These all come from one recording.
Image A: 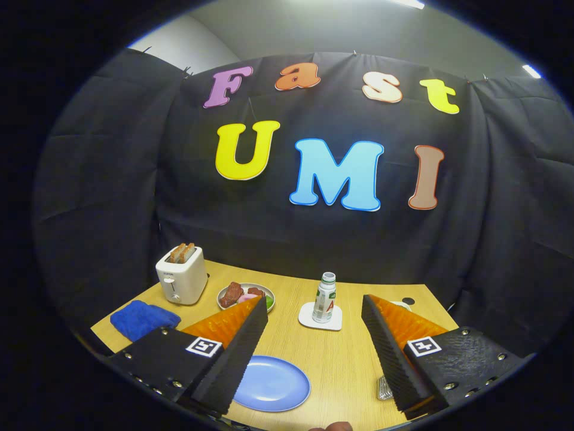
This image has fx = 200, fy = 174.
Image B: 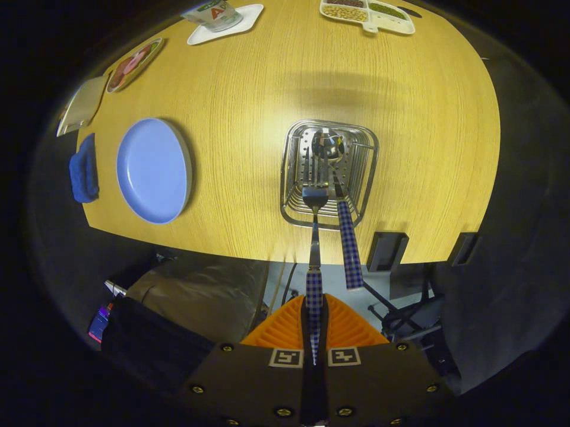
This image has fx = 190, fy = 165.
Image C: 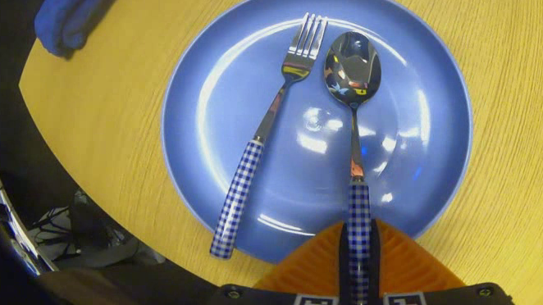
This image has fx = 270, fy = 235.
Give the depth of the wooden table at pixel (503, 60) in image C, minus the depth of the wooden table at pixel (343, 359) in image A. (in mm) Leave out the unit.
-208

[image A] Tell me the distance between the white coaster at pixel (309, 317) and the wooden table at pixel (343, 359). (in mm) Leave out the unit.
205

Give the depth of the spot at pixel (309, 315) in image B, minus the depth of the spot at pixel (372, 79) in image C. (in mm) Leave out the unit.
-41

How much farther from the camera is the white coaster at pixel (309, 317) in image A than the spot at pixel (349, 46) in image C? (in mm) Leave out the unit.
388

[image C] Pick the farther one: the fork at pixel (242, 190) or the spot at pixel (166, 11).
spot at pixel (166, 11)

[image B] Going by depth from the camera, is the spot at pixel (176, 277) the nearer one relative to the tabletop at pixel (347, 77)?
no

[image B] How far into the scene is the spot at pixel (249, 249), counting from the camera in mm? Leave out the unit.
336

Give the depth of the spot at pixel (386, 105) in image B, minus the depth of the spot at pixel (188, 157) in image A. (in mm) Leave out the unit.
-674

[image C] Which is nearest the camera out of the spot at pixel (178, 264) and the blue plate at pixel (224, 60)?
blue plate at pixel (224, 60)

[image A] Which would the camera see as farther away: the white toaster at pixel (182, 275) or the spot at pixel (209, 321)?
white toaster at pixel (182, 275)

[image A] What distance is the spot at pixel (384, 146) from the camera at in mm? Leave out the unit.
627

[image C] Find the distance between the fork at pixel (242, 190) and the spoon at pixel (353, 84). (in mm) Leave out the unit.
100

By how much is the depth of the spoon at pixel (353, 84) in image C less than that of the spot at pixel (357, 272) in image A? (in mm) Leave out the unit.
589

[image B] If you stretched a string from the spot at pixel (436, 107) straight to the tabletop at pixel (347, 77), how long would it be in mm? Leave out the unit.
136

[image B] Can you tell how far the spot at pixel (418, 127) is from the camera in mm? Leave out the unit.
195

